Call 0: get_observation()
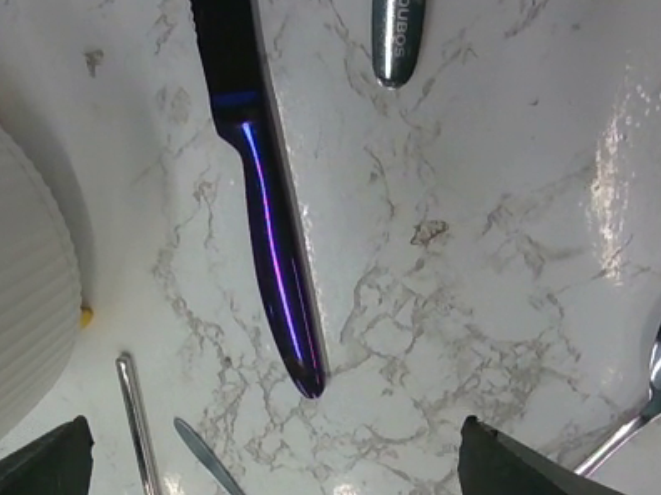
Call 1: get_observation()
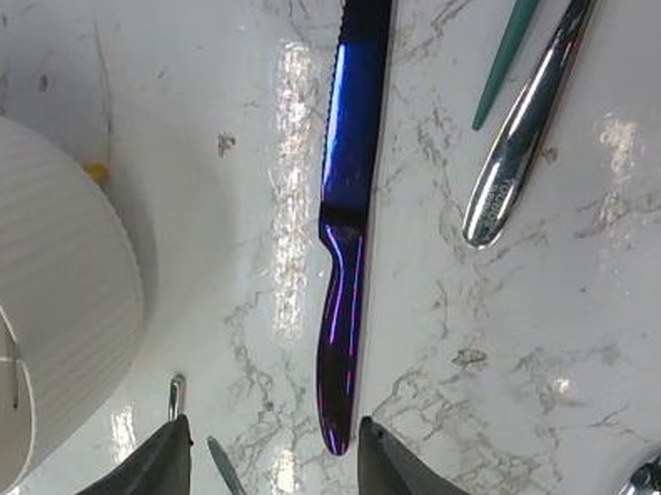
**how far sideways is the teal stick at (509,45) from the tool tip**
0.074 metres right

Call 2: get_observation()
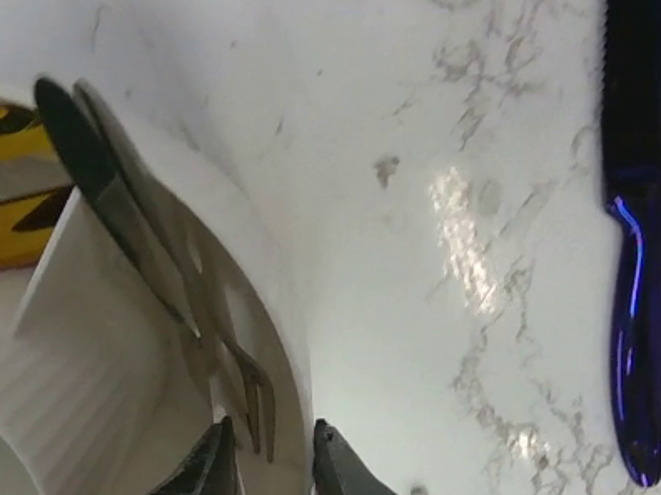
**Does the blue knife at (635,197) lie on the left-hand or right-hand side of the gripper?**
right

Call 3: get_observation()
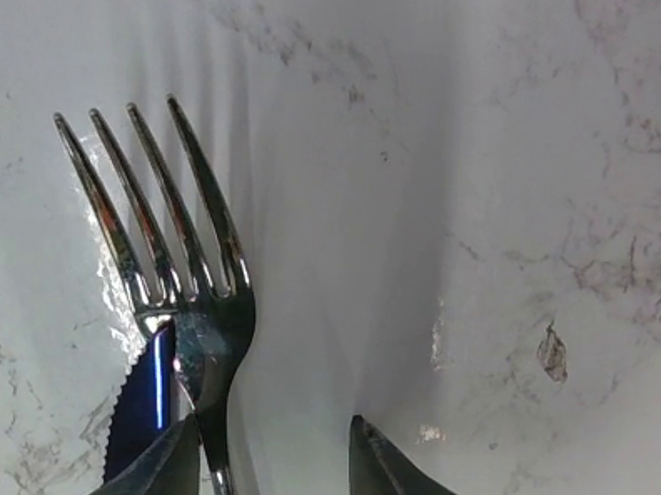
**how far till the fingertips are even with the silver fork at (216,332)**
about 0.013 metres

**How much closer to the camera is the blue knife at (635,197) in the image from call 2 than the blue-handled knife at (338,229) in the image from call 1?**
0.047 metres

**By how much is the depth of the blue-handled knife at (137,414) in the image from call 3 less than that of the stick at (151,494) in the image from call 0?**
0.160 metres

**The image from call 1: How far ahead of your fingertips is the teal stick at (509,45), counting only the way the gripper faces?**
about 0.120 metres

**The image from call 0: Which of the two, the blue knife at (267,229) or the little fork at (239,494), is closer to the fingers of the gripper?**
the blue knife

